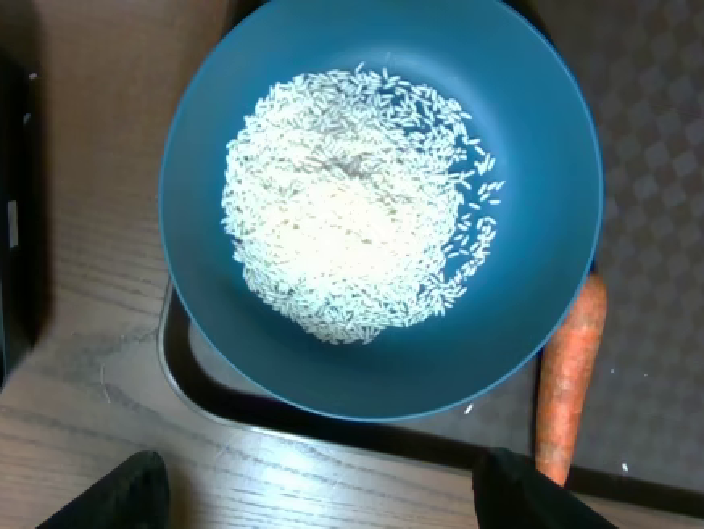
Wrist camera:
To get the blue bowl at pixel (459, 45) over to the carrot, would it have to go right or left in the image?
right
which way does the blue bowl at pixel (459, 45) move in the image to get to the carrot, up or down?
down
